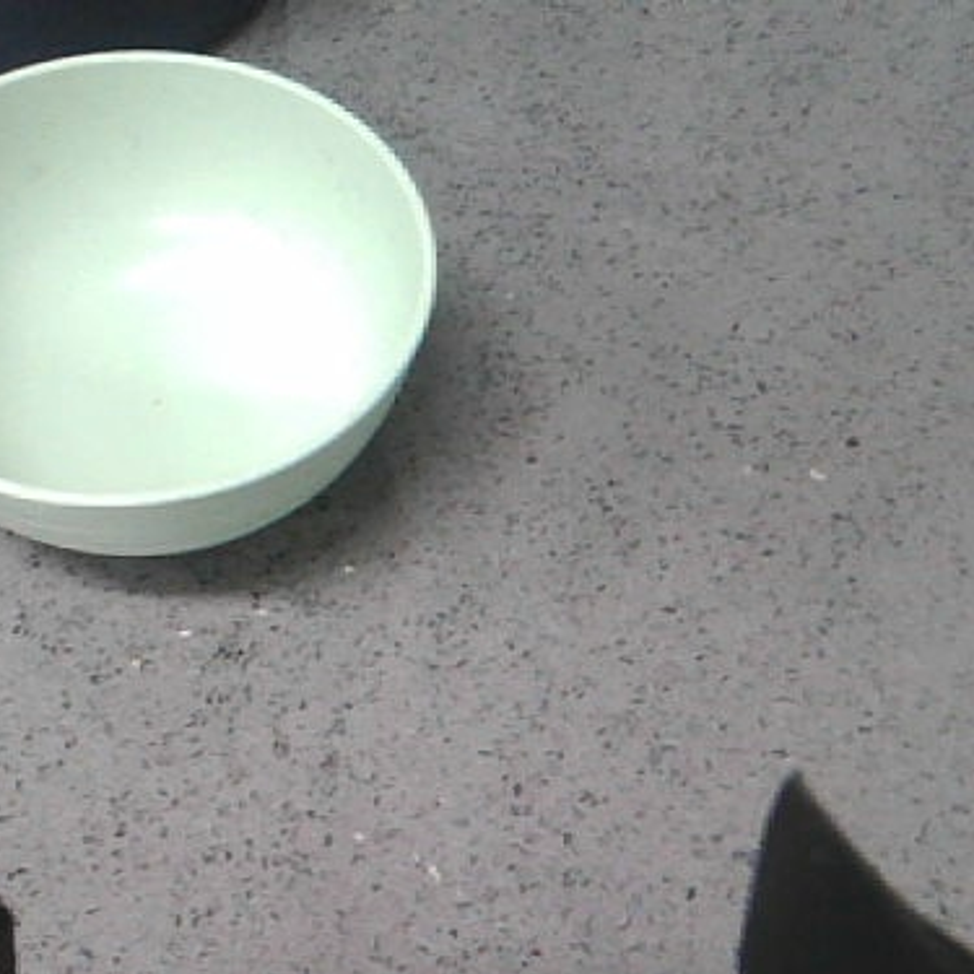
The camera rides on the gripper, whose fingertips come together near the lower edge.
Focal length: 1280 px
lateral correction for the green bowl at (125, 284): Left
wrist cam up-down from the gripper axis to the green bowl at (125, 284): 28 millimetres up
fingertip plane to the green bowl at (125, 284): 248 millimetres
